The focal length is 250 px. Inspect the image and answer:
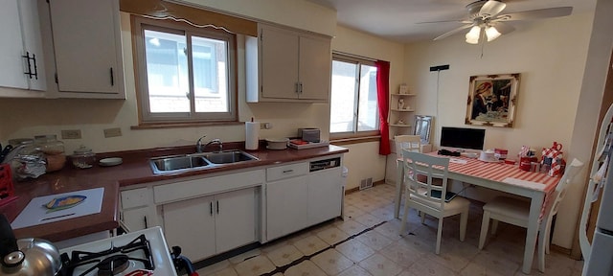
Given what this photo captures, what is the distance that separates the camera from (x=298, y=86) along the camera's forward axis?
2.66 m

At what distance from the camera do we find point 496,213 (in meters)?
2.26

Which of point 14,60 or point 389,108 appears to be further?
point 389,108

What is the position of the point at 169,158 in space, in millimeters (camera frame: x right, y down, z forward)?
(-1175, 176, 2146)

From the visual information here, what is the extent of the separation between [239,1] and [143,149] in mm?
1513

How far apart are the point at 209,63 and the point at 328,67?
1.27 metres

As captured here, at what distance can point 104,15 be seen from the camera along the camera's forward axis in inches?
64.9

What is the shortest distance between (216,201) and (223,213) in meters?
0.12

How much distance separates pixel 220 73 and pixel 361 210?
229cm

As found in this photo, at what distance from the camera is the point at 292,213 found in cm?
238

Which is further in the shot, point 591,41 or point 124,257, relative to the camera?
point 591,41

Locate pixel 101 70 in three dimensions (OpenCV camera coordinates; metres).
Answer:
(-1.38, -0.45, 1.68)

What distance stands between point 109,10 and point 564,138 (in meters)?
4.35

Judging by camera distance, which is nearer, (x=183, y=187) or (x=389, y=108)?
(x=183, y=187)

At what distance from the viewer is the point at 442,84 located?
12.3 feet

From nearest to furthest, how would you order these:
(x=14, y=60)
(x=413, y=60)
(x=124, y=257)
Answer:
(x=124, y=257) → (x=14, y=60) → (x=413, y=60)

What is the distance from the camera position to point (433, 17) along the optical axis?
2.87m

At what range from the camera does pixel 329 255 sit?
2238 millimetres

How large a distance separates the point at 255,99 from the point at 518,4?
266 cm

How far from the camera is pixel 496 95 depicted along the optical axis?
321 cm

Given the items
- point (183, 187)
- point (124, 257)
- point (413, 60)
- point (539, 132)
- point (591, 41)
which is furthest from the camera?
point (413, 60)

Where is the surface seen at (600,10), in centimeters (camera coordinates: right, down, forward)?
(240, -105, 205)

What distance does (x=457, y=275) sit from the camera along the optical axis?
2012mm
